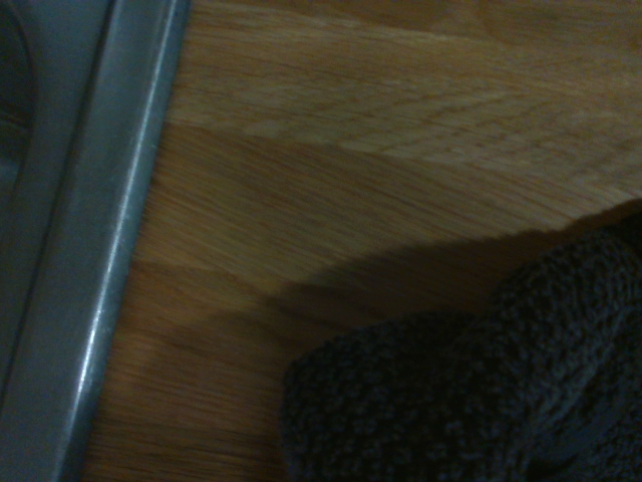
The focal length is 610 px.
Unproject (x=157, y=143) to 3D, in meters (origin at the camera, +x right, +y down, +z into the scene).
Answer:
(-0.057, -0.032, 0.211)

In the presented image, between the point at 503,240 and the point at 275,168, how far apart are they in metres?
0.08

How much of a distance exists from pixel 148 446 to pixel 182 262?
0.192ft

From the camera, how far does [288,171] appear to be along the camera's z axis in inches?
8.36

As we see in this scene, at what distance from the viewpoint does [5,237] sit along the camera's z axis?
197mm

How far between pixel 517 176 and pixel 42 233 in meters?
0.16

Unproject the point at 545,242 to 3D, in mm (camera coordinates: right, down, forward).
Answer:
(77, 2, 210)

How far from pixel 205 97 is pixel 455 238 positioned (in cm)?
10.1

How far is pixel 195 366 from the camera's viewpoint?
197mm

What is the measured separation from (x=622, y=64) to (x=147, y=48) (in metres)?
0.17

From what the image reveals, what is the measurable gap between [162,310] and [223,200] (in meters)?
0.04

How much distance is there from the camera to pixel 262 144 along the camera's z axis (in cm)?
21.4

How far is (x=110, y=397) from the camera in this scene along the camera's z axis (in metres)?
0.19

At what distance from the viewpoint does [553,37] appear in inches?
8.95

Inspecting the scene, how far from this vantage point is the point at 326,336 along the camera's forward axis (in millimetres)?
200

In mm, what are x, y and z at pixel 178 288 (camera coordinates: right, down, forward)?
(-48, 18, 202)

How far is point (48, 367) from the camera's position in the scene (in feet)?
0.60

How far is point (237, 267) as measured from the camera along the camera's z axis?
0.20 meters
